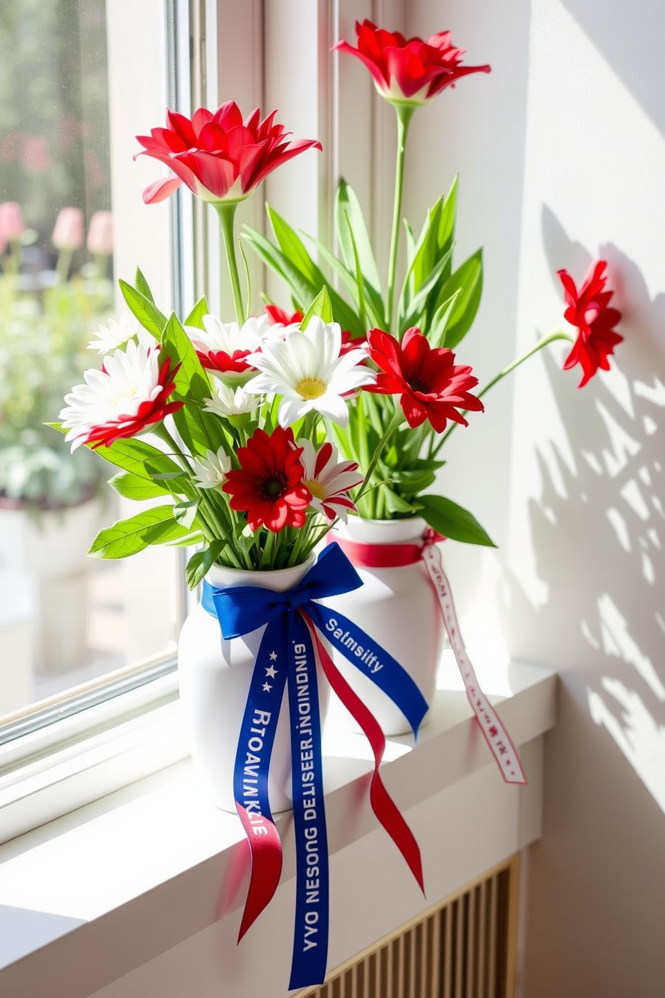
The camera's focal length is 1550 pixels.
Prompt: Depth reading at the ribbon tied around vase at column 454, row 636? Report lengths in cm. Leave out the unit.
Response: 103.5

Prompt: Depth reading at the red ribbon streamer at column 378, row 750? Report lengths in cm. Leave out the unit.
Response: 94.6

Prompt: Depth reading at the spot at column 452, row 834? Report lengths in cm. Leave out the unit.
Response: 111.9

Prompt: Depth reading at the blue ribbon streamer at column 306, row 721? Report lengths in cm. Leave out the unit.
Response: 91.2

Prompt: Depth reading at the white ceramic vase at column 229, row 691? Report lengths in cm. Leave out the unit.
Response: 90.6

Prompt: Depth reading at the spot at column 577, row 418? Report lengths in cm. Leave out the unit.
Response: 109.3

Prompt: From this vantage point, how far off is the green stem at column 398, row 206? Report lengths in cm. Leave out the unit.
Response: 99.4

